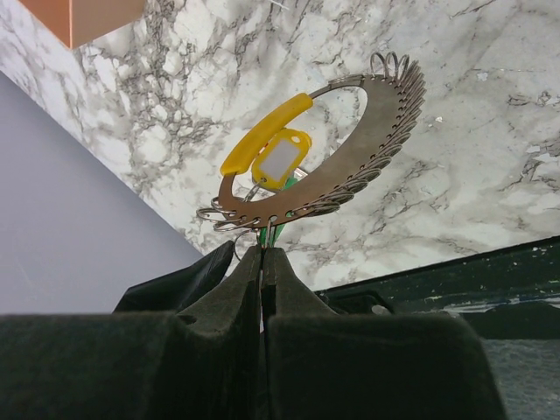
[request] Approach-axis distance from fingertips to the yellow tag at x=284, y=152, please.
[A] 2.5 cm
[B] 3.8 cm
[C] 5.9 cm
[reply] C
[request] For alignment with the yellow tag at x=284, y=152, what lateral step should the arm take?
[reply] Right by 0.9 cm.
